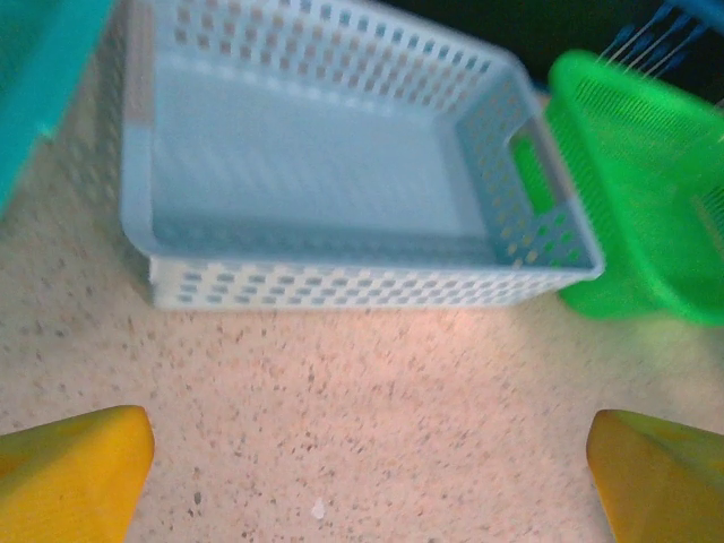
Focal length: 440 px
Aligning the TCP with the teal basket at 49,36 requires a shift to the left.
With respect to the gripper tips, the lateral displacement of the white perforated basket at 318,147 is 1.6 inches left.
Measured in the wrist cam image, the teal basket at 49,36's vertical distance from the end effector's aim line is 3.0 inches up.
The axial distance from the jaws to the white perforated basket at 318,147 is 11.0 inches.
